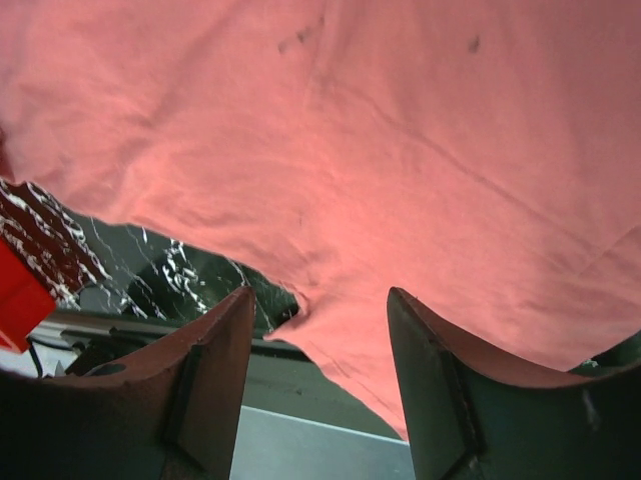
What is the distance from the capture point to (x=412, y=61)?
194 mm

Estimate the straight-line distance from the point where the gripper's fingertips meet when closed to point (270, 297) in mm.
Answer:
224

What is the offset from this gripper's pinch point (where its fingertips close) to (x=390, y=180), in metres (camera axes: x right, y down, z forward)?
(0.042, -0.058, 0.091)

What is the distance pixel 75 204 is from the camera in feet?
1.155

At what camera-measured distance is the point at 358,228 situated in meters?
0.273

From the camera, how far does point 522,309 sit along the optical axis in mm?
263

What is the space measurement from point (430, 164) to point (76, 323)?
0.586 meters

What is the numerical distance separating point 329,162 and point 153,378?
0.199m

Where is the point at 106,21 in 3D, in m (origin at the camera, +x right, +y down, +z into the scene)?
(-0.134, -0.137, 0.238)

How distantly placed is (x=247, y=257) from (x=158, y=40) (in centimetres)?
16.8

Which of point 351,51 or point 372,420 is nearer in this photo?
point 351,51

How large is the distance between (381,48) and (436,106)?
0.041 m

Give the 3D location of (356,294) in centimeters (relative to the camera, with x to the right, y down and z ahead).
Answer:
(2.5, 4.0, 31.2)

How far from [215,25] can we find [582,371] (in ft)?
1.103

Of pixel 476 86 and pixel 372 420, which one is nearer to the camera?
pixel 476 86

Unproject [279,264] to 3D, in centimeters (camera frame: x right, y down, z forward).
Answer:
(-3.6, 1.6, 32.0)

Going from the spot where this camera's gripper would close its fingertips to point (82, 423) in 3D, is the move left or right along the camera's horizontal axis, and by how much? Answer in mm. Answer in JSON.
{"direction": "left", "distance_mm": 29}

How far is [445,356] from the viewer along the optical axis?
0.274 feet

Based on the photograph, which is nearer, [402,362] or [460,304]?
[402,362]

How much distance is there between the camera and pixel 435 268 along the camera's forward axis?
0.270 meters

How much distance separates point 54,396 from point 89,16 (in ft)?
0.905

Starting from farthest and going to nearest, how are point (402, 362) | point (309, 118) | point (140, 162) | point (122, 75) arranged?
point (140, 162)
point (122, 75)
point (309, 118)
point (402, 362)

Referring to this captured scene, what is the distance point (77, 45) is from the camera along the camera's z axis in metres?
0.255

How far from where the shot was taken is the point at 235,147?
0.869 ft

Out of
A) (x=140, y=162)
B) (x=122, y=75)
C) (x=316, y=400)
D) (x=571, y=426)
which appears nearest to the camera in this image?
(x=571, y=426)

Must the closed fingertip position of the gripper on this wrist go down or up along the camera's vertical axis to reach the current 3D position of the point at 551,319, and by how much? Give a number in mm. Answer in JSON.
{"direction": "down", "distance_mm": 31}

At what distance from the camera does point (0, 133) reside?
352 mm
